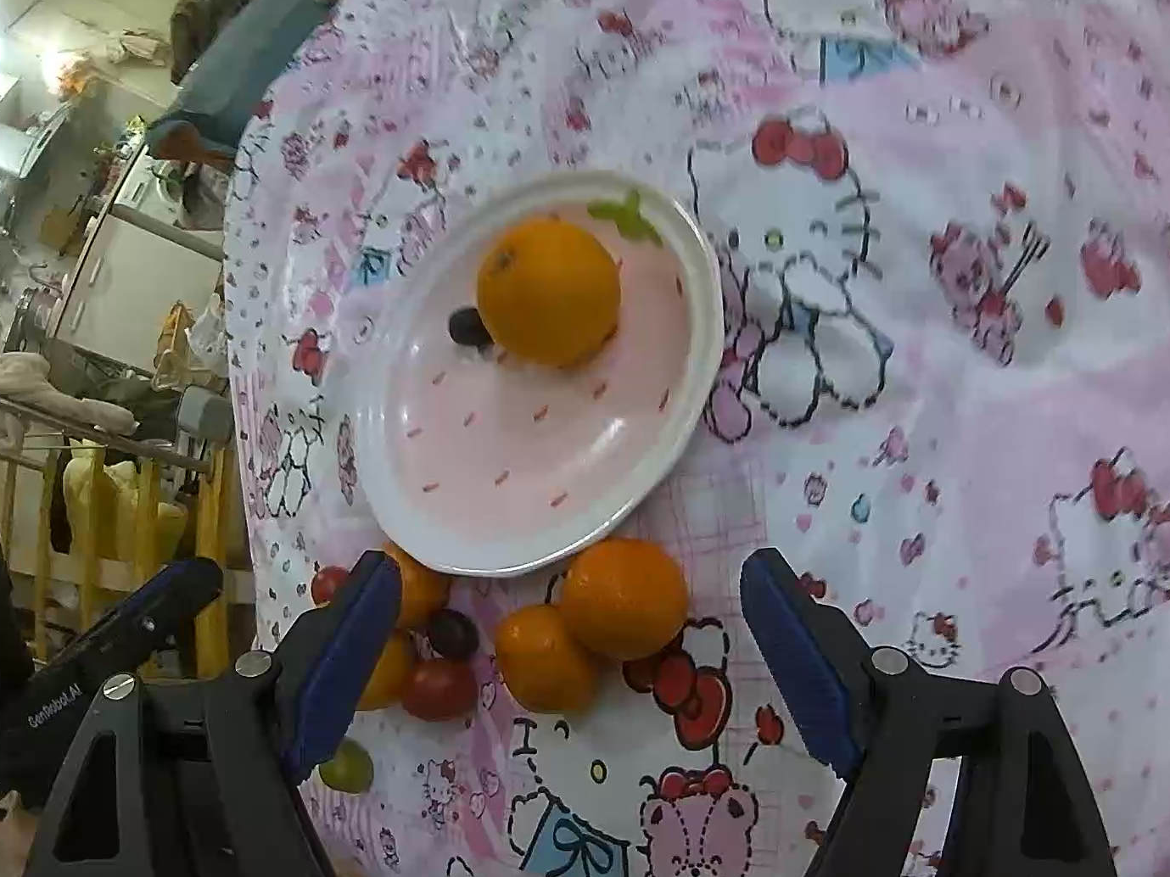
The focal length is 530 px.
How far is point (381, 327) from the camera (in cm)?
28.5
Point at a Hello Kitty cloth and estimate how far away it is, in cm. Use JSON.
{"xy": [952, 105], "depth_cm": 14.1}
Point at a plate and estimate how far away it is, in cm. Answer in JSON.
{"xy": [495, 465], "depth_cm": 24.2}
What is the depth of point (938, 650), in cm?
11.6
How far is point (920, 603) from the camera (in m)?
0.12
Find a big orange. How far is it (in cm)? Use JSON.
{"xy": [546, 277], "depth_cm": 19.8}
